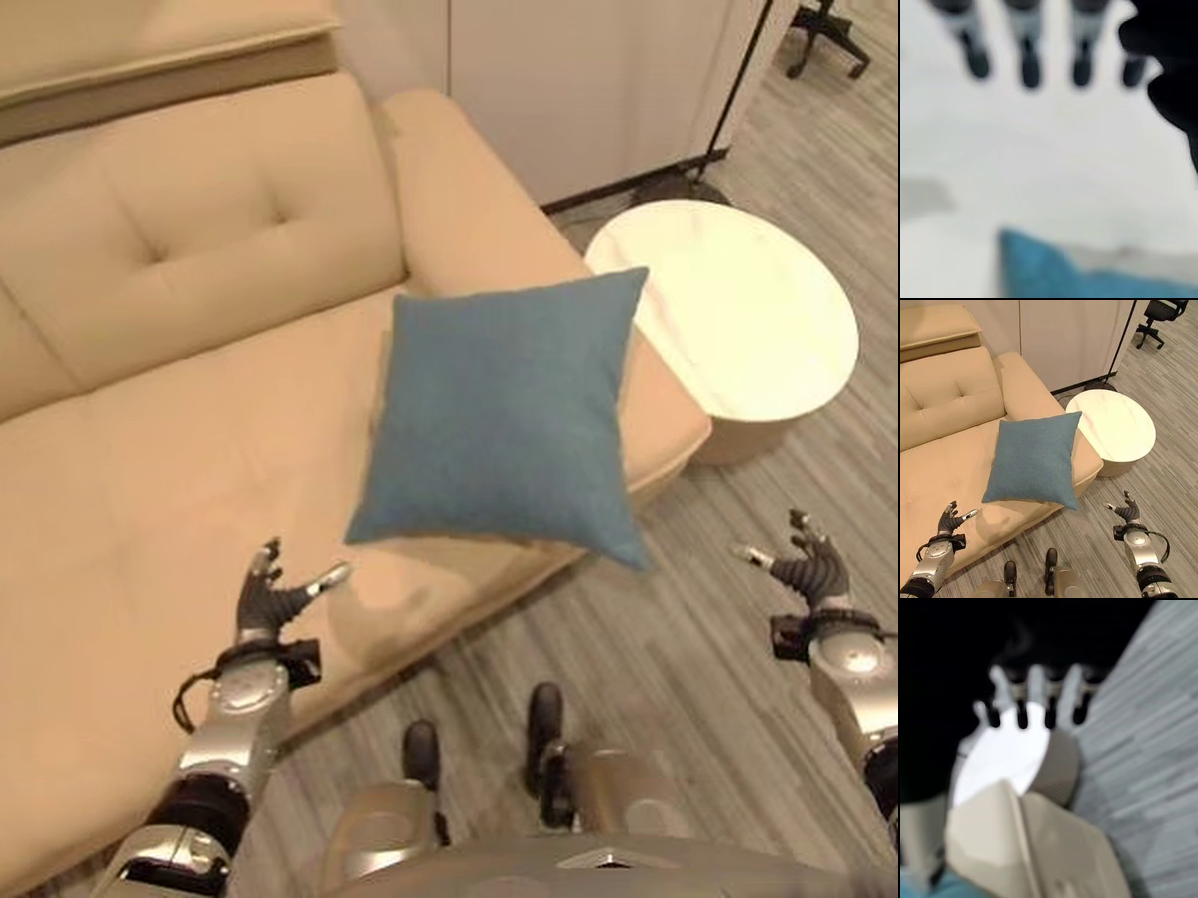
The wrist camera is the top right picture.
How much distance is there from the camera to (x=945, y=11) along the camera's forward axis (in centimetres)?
11.5

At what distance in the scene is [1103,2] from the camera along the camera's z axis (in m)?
0.105

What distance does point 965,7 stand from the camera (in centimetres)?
11.3

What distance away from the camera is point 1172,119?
73 millimetres
